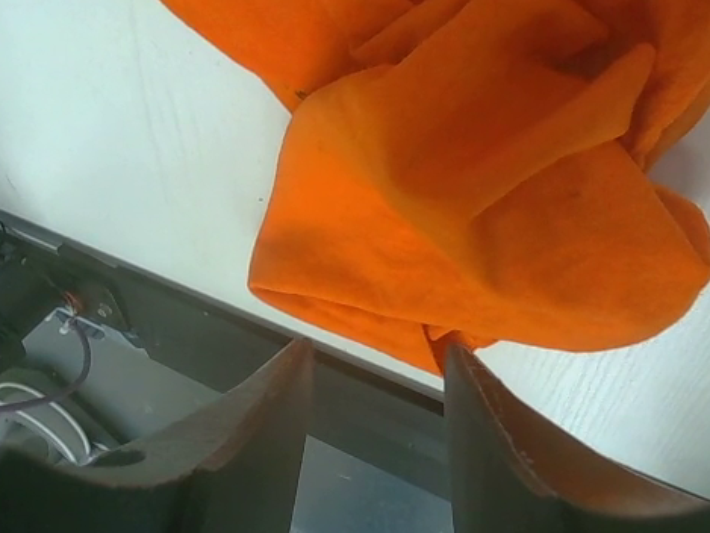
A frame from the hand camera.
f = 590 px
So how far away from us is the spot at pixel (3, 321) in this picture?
51.6 cm
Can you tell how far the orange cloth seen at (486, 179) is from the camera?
15.3 cm
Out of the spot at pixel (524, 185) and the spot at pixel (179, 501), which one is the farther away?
The spot at pixel (524, 185)
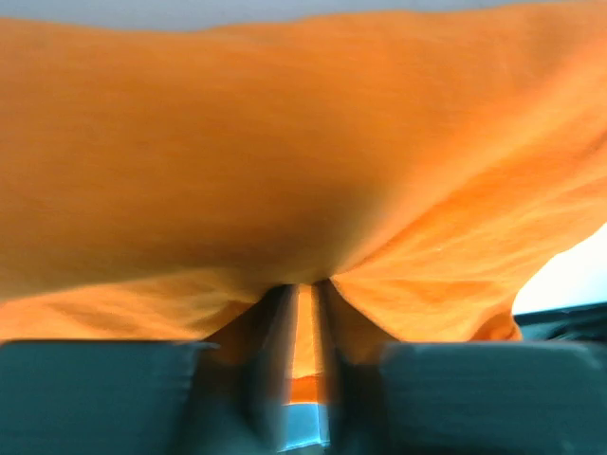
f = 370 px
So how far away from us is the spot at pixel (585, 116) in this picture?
11.0 cm
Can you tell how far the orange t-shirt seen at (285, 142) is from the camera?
9.4 cm
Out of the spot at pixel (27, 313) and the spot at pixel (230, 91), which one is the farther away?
The spot at pixel (27, 313)
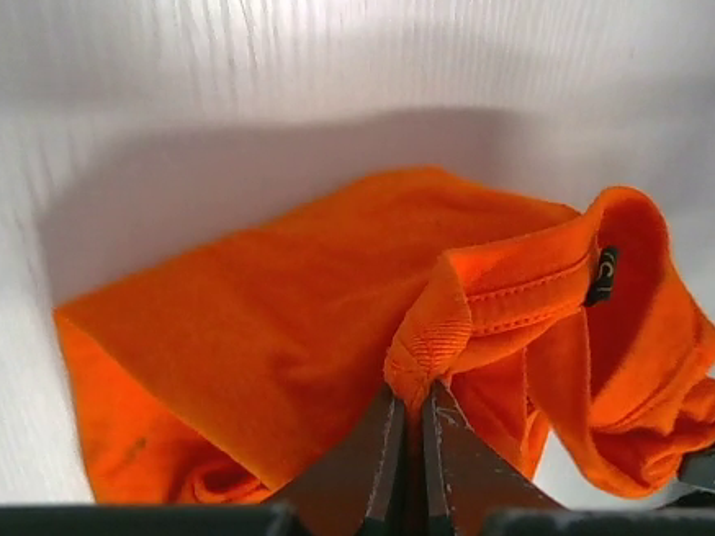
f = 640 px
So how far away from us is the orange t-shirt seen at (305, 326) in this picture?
18.6 cm
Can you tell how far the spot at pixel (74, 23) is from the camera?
16.9 cm
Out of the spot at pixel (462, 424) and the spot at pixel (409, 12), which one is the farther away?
The spot at pixel (409, 12)
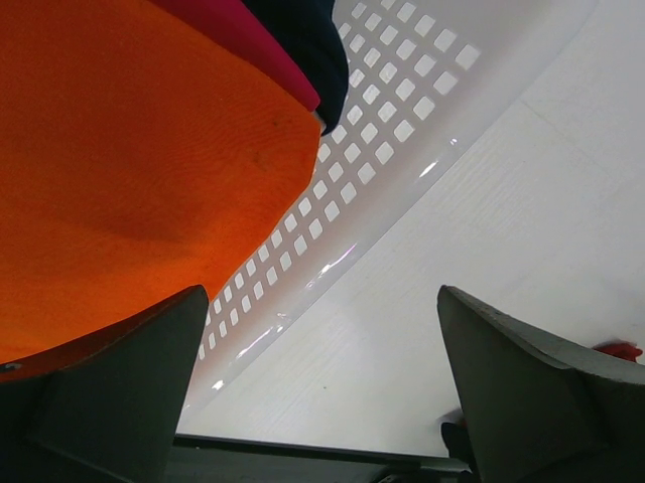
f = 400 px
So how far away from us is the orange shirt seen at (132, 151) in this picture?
12.5 cm
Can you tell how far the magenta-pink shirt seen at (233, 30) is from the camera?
12.5 cm
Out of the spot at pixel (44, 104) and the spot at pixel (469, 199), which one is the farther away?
The spot at pixel (469, 199)
